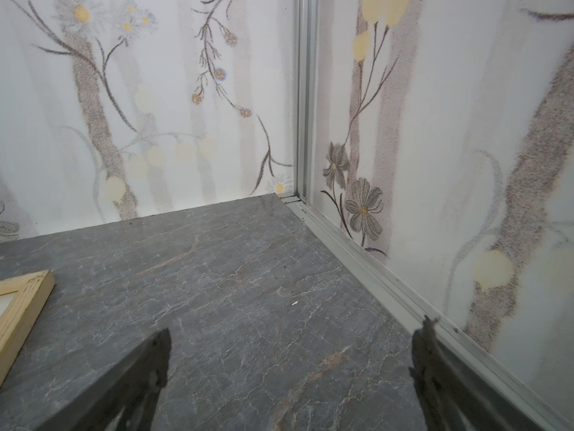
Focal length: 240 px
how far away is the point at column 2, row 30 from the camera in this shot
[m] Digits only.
0.346
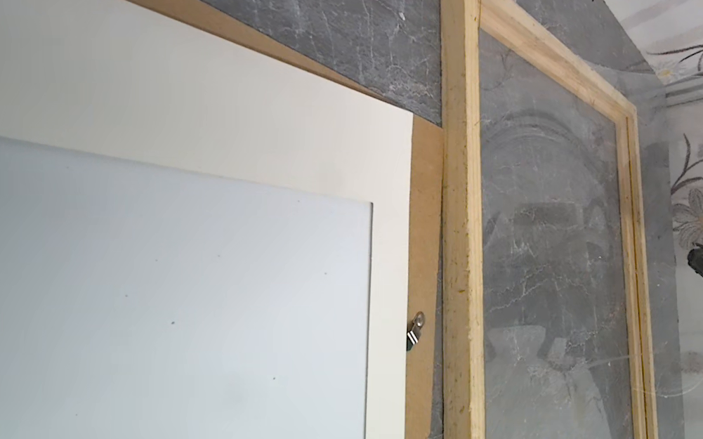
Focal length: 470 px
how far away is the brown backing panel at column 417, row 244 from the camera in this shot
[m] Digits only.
0.263
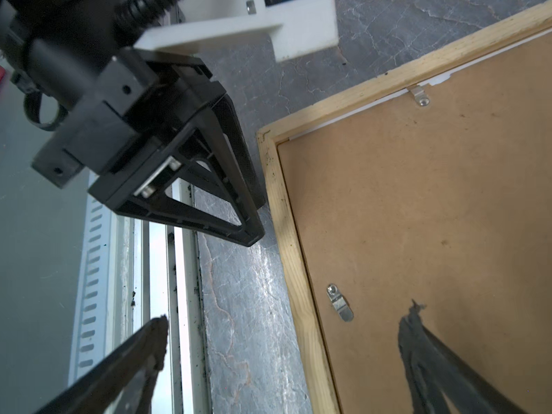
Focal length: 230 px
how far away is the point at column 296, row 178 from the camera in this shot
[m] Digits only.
0.189
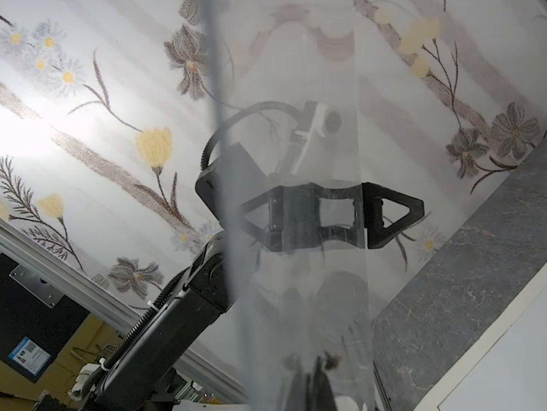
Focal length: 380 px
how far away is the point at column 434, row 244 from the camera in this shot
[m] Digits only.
0.821
